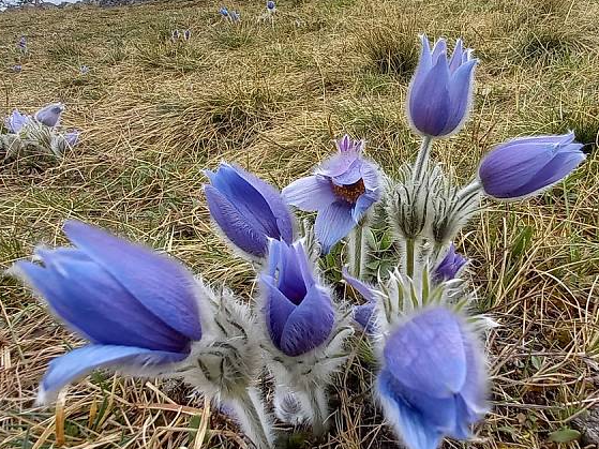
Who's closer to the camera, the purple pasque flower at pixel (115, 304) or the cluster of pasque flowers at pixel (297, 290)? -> The purple pasque flower.
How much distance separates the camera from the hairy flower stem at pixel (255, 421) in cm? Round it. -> Approximately 20 cm.
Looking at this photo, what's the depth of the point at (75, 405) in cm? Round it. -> Approximately 24 cm.
